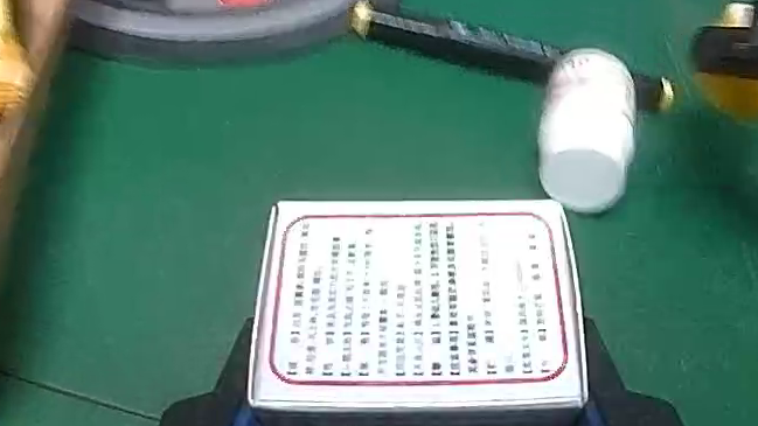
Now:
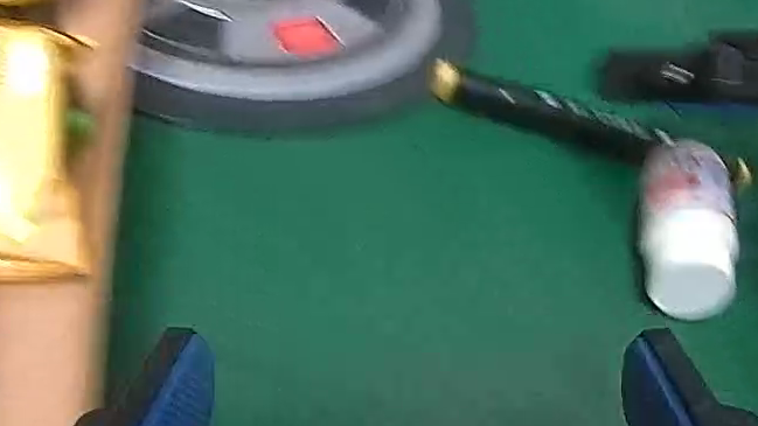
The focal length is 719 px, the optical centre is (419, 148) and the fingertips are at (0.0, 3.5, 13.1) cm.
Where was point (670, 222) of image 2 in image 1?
[560, 115]
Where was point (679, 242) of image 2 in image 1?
[566, 130]
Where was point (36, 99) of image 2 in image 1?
out of view
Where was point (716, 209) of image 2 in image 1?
[610, 105]
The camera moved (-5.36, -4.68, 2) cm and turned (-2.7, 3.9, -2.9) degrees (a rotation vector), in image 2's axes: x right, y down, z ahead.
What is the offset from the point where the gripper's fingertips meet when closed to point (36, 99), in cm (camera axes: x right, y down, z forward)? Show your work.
In image 1: out of view, so can't triangulate
Depth ≈ 17.7 cm
Right of the camera ≈ -10.5 cm
Down from the camera ≈ -1.3 cm
From the fingertips = (right, down, depth) - fingertips = (-10.5, -1.3, 17.7) - (0.0, 3.5, 13.1) = (-10.5, -4.8, 4.6) cm
Would the fingertips close on that exact spot? no
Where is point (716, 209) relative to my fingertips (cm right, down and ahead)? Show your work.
In image 1: (610, 105)
Lens distortion: too large to triangulate
Depth ≈ 24.0 cm
Right of the camera ≈ 10.6 cm
Down from the camera ≈ 2.2 cm
From the fingertips = (right, down, depth) - fingertips = (10.6, 2.2, 24.0) - (0.0, 3.5, 13.1) = (10.6, -1.3, 10.9) cm
Would the fingertips close on that exact spot? no
